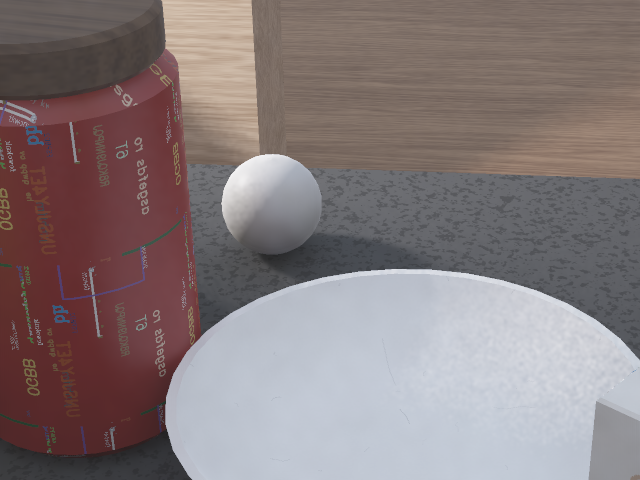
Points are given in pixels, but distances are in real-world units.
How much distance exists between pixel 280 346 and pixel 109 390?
0.202 ft

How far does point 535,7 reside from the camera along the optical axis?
103.83 inches

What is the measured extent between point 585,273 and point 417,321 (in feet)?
0.281

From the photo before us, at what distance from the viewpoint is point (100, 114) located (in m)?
0.321

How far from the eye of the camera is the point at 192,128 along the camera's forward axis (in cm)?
159.9

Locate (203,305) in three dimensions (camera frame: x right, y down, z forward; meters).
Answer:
(-0.041, 0.023, 0.448)

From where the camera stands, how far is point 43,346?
349 mm

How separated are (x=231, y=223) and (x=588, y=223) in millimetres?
141

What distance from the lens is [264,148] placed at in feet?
5.369

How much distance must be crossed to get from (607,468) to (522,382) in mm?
111

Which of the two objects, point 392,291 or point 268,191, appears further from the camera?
point 268,191

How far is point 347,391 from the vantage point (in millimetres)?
393

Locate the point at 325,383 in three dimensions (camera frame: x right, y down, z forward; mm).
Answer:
(2, 45, 394)

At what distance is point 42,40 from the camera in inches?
12.31

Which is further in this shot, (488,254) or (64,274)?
(488,254)

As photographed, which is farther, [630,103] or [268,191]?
[630,103]

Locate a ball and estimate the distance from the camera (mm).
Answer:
(271, 204), 456 mm

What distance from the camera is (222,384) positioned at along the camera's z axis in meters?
0.376
